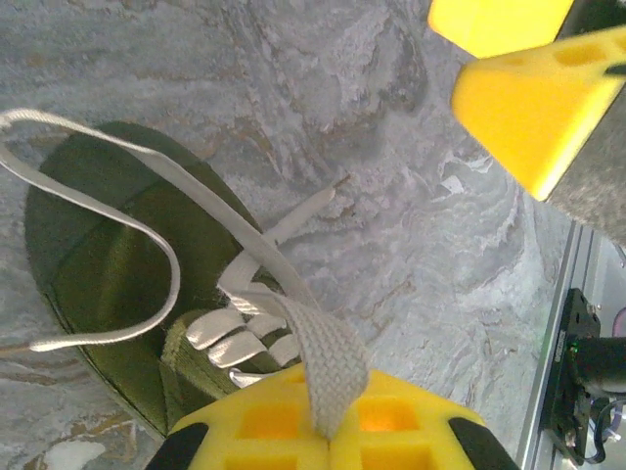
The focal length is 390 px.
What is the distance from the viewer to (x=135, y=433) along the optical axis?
6.97 inches

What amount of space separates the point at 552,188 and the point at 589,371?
1.330 ft

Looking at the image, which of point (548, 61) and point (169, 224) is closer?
point (548, 61)

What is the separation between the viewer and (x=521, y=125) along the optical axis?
0.097 metres

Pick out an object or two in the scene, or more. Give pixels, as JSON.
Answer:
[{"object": "thinner strand", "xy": [174, 263]}, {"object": "flat white lace", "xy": [328, 362]}]

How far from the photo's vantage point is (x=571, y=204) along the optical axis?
102 mm

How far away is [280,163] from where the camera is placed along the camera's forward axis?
26.6 cm

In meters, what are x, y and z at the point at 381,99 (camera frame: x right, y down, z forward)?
(0.059, -0.126, 0.354)

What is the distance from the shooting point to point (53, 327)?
0.553ft

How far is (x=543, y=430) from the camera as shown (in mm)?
376

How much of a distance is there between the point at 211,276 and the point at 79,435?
0.300 feet

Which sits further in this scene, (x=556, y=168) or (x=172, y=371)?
(x=172, y=371)

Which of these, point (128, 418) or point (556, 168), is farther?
point (128, 418)

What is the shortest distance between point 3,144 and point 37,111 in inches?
0.90

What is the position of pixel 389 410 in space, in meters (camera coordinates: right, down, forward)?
(0.013, 0.032, 0.071)

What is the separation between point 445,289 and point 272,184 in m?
0.184

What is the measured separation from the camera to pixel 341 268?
27.5 centimetres

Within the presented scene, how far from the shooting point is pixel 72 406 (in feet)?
0.544
